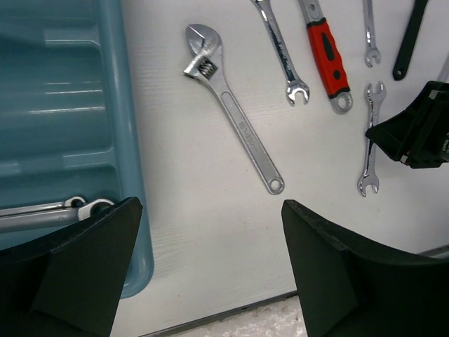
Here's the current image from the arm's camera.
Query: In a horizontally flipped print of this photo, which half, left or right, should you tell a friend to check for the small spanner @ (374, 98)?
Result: left
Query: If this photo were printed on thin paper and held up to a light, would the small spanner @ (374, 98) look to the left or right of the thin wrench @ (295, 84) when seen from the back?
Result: left
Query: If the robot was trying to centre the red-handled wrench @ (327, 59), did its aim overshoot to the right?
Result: no
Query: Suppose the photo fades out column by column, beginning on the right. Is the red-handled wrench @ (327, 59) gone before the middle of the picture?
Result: yes
